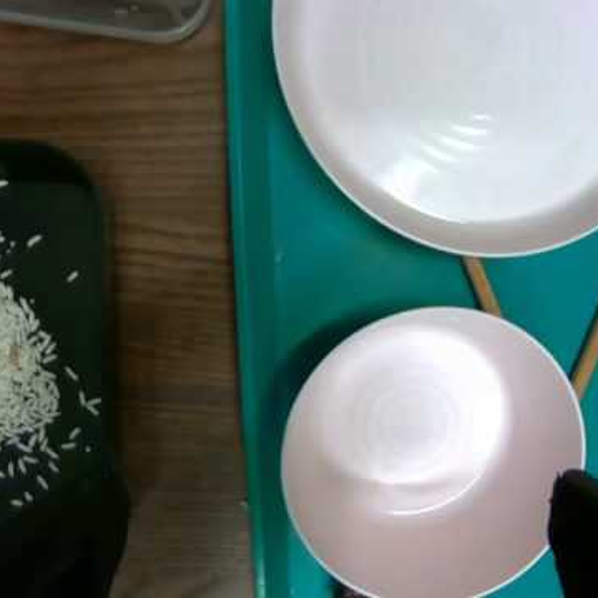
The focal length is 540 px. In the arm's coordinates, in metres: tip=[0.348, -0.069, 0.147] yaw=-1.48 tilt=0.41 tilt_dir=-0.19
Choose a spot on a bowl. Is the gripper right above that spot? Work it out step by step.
Bowl: pixel (424, 439)
Going straight down, the gripper lands at: (299, 353)
Gap right in the image ≈ 0.058 m
Gap up in the image ≈ -0.039 m
Image right, in the arm's axes = (cos(yaw), sin(yaw)) = (cos(-1.48), sin(-1.48)) = (0.091, -0.996)
Image up, in the arm's axes = (-sin(yaw), cos(yaw)) = (0.996, 0.091)
Move = gap right × image right + gap up × image up = 0.058 × (0.091, -0.996) + (-0.039) × (0.996, 0.091) = (-0.034, -0.061) m
Target = tip + move = (0.348, -0.069) + (-0.034, -0.061) = (0.314, -0.130) m
Length of the move = √((-0.034)² + (-0.061)²) = 0.070 m
Lined up (within 0.02 m)? 0.070 ≥ 0.02, so no
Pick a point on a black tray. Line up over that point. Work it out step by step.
Black tray: pixel (77, 218)
Going straight down, the gripper lands at: (299, 353)
Gap right in the image ≈ -0.095 m
Gap up in the image ≈ 0.058 m
Image right, in the arm's axes = (cos(yaw), sin(yaw)) = (cos(-1.48), sin(-1.48)) = (0.091, -0.996)
Image up, in the arm's axes = (-sin(yaw), cos(yaw)) = (0.996, 0.091)
Move = gap right × image right + gap up × image up = -0.095 × (0.091, -0.996) + 0.058 × (0.996, 0.091) = (0.049, 0.100) m
Target = tip + move = (0.348, -0.069) + (0.049, 0.100) = (0.397, 0.031) m
Length of the move = √(0.049² + 0.100²) = 0.111 m
Lined up already (within 0.02 m)? 0.111 ≥ 0.02, so no
